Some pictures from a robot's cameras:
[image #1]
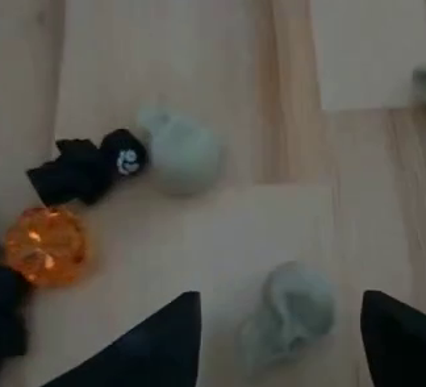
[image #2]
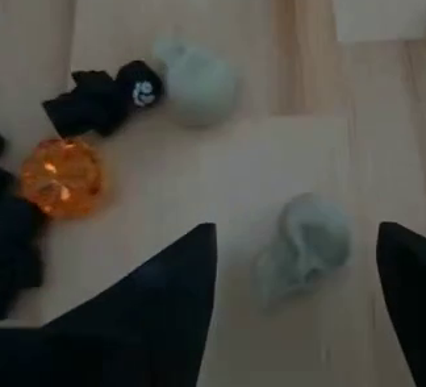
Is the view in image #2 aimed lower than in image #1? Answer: Yes.
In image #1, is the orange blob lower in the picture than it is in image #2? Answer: Yes.
